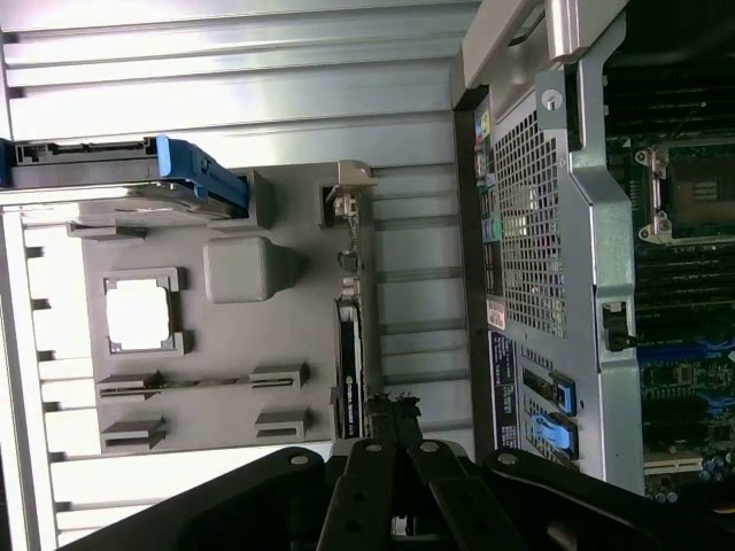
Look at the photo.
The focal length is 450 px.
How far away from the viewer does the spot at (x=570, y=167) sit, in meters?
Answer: 0.192
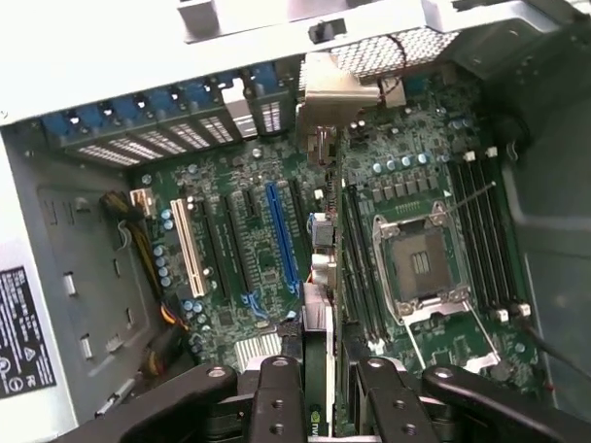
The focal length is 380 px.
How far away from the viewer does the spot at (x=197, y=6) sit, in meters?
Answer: 0.319
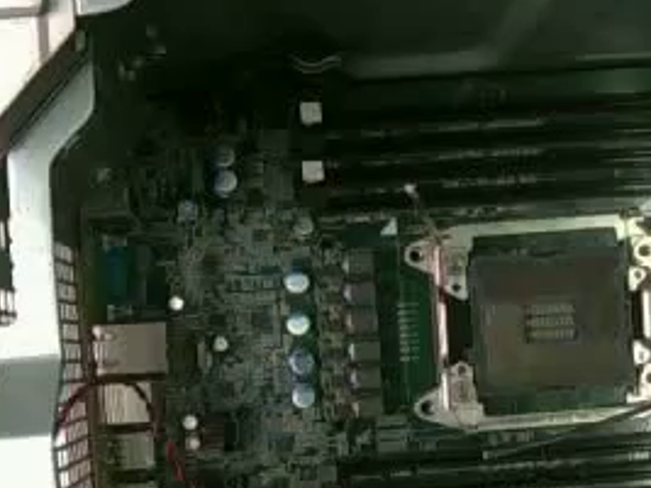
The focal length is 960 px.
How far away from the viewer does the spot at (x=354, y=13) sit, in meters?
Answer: 0.294
